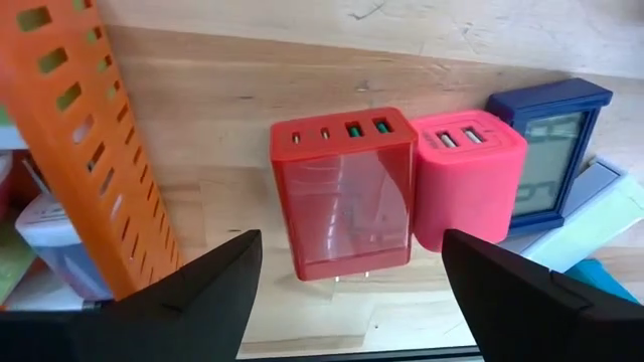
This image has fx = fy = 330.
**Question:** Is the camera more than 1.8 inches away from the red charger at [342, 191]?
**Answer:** yes

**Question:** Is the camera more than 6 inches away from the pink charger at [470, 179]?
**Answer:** no

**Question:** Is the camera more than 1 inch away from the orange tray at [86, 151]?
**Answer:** yes

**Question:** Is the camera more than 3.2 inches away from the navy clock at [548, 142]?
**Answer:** yes

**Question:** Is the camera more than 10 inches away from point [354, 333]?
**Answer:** no

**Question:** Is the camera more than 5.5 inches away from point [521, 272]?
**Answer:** no

